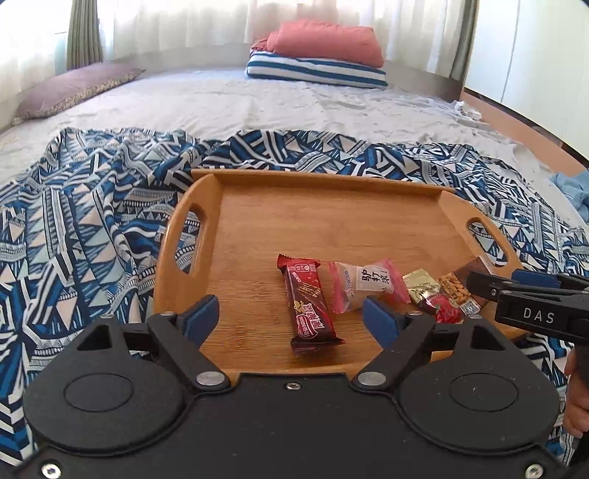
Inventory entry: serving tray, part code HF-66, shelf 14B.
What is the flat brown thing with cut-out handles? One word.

Tray

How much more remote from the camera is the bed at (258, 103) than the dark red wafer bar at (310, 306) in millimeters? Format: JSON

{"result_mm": 504}

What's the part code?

It's HF-66.

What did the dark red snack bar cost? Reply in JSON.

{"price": null, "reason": "can't tell from the photo"}

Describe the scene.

A brown tray holding several wrapped snacks sits on a blue and white patterned cloth on a bed. Black gripper parts fill the bottom of the view, and a hand holds a black handle at the right. Pillows and pale curtains are in the background.

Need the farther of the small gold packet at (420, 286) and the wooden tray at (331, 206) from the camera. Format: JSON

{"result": "wooden tray"}

